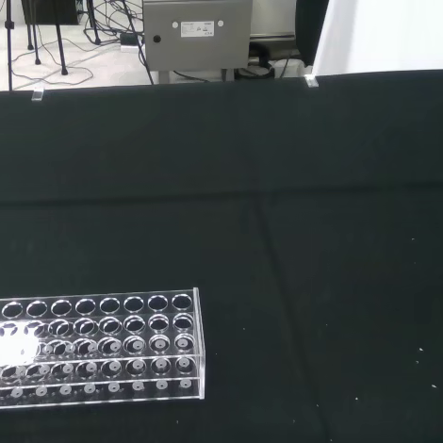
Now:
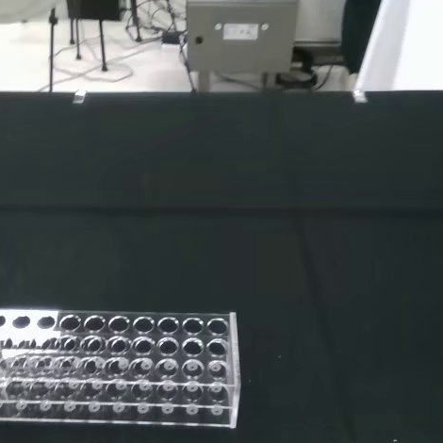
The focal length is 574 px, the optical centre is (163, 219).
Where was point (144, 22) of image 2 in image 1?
[102, 24]
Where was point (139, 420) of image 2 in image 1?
[111, 399]
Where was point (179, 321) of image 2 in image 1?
[144, 300]
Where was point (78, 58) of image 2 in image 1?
[37, 63]
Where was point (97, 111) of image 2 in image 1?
[56, 107]
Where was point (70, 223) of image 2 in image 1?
[33, 217]
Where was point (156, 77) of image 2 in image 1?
[117, 79]
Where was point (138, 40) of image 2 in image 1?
[96, 42]
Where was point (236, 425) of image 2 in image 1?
[204, 395]
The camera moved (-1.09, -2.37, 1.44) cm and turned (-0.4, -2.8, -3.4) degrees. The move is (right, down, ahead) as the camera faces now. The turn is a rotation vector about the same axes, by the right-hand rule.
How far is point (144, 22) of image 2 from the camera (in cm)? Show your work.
Match in image 1: (102, 24)
Lens distortion: small
With the camera's turn undone = (102, 24) rotated by (0.4, 2.8, 3.4) degrees = (142, 18)
Disparity in y = 18 - 22 = -4 px, too small to triangulate
Depth by eye ≈ 308.9 cm
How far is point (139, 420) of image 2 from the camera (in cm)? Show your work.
Match in image 1: (111, 399)
Lens distortion: small
With the camera's turn undone = (111, 399) rotated by (0.4, 2.8, 3.4) degrees = (129, 391)
Disparity in y = 391 - 420 = -29 px
Pixels from centre = 391 - 219 = 172 px
Depth = (focal length · move down - pixels from centre · move ahead) / disparity = (574 · (-2.37) - 172 · 1.44) / (-29) = (-1360.38 - 247.68) / (-29) = -1608.06 / (-29) = 55.5 cm
